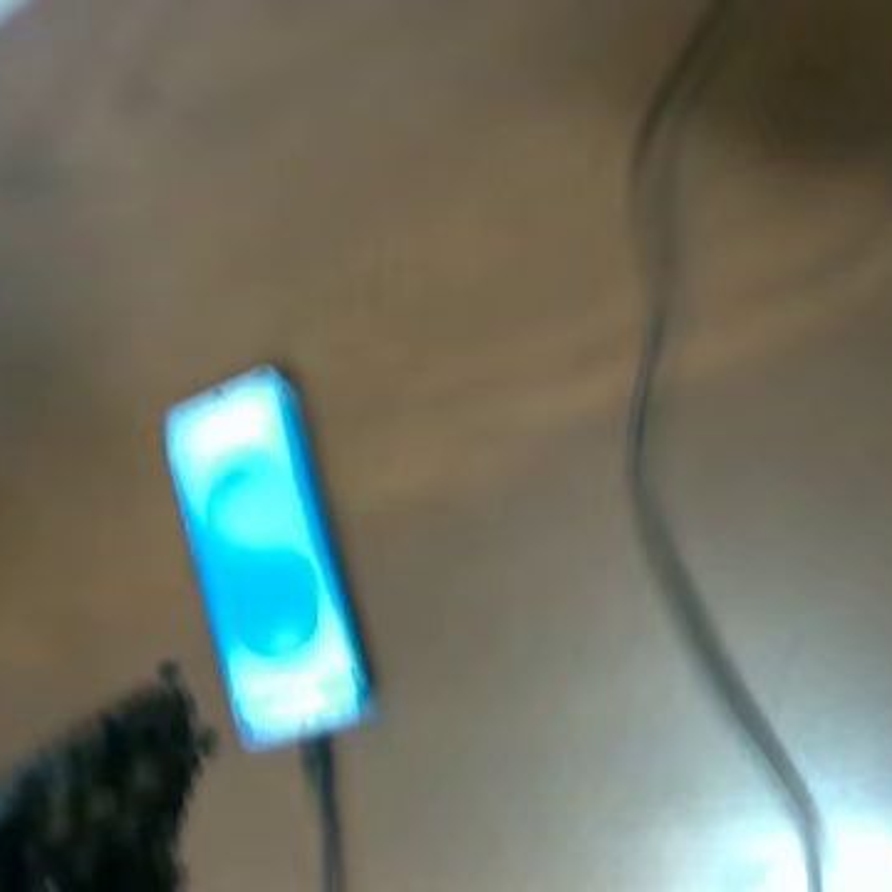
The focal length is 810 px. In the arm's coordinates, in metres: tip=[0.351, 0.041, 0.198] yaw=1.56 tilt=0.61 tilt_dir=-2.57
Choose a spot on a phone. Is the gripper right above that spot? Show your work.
Phone: pixel (283, 628)
Where the gripper would land: (774, 578)
Gap right in the image ≈ -0.213 m
Gap up in the image ≈ -0.028 m
Image right, in the arm's axes = (cos(yaw), sin(yaw)) = (cos(1.56), sin(1.56)) = (0.011, 1.000)
Image up, in the arm's axes = (-sin(yaw), cos(yaw)) = (-1.000, 0.011)
Move = gap right * image right + gap up * image up = -0.213 * (0.011, 1.000) + (-0.028) * (-1.000, 0.011) = (0.026, -0.213) m
New position = tip + move = (0.351, 0.041) + (0.026, -0.213) = (0.377, -0.172) m
Distance to move = sqrt(0.026^2 + (-0.213)^2) = 0.215 m
Lined up (within 0.02 m)? 0.215 >= 0.02, so no
